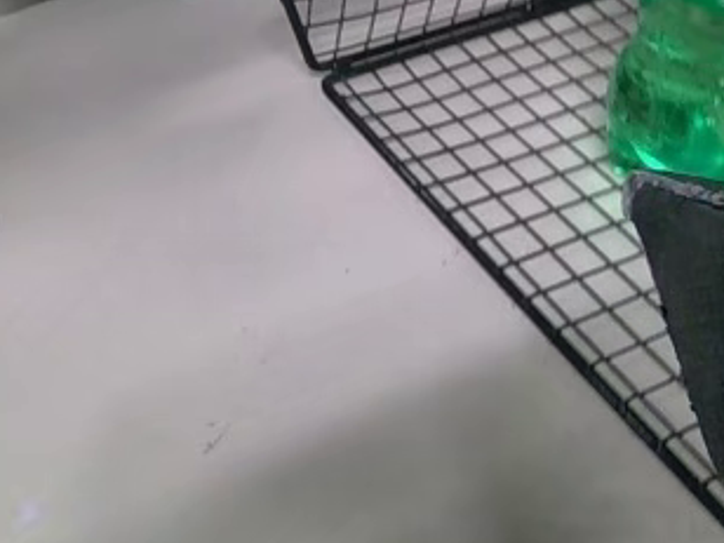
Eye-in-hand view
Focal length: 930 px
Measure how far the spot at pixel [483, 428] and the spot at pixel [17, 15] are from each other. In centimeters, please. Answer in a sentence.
Measured point to point, the spot at pixel [483, 428] and the spot at pixel [17, 15] are 23.8 cm apart.

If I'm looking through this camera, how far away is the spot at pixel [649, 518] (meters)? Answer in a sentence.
The camera sees the spot at pixel [649, 518] at a depth of 0.220 m.

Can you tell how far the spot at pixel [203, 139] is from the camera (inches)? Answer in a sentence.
In camera coordinates, the spot at pixel [203, 139] has a depth of 11.6 in.

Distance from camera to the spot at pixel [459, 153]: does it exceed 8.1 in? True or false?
True

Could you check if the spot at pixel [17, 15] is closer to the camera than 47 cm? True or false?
True

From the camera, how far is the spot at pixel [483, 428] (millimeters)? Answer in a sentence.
The spot at pixel [483, 428] lies at roughly 232 mm from the camera.

